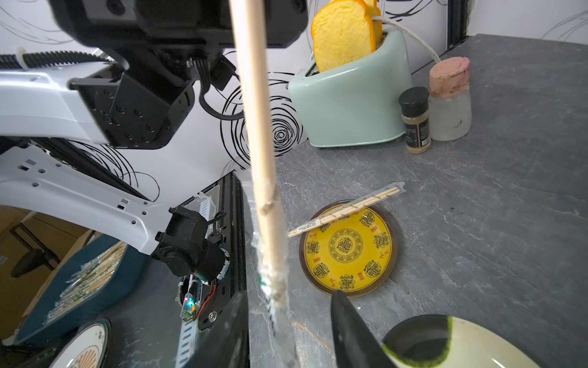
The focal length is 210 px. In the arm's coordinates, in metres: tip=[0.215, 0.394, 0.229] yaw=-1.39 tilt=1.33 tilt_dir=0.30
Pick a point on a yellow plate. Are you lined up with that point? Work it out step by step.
Yellow plate: pixel (350, 249)
Spot straight below the gripper: below the picture
Error right in the picture ≈ 0.002 m
Error up in the picture ≈ 0.138 m
Picture right, in the arm's axes = (cos(yaw), sin(yaw)) = (cos(-1.39), sin(-1.39)) = (0.180, -0.984)
Picture up, in the arm's axes = (-sin(yaw), cos(yaw)) = (0.984, 0.180)
Move = error right × picture right + error up × picture up = 0.002 × (0.180, -0.984) + 0.138 × (0.984, 0.180) = (0.136, 0.023) m
New position = tip + move = (0.215, 0.394) + (0.136, 0.023) = (0.351, 0.417) m
Length of the move = √(0.136² + 0.023²) = 0.138 m
Lined up (within 0.02 m)? 0.138 ≥ 0.02, so no
